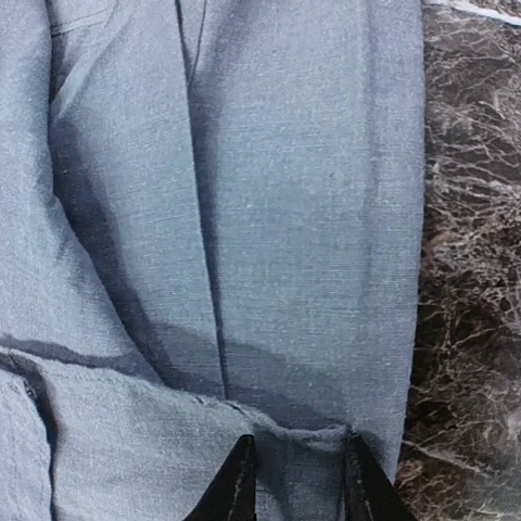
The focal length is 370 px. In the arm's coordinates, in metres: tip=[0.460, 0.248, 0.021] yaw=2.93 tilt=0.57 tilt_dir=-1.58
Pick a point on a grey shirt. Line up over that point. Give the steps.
Grey shirt: pixel (288, 217)
Going straight down, the gripper lands at: (301, 447)
Offset right in the image ≈ -0.003 m
Offset up in the image ≈ 0.065 m
Image right, in the arm's axes = (cos(yaw), sin(yaw)) = (cos(2.93), sin(2.93)) = (-0.978, 0.210)
Image up, in the arm's axes = (-sin(yaw), cos(yaw)) = (-0.210, -0.978)
Move = offset right * image right + offset up * image up = -0.003 * (-0.978, 0.210) + 0.065 * (-0.210, -0.978) = (-0.011, -0.064) m
Target = tip + move = (0.460, 0.248) + (-0.011, -0.064) = (0.449, 0.184) m
Distance to move = sqrt((-0.011)^2 + (-0.064)^2) = 0.065 m
Lined up to begin with (within 0.02 m)? 0.065 >= 0.02, so no
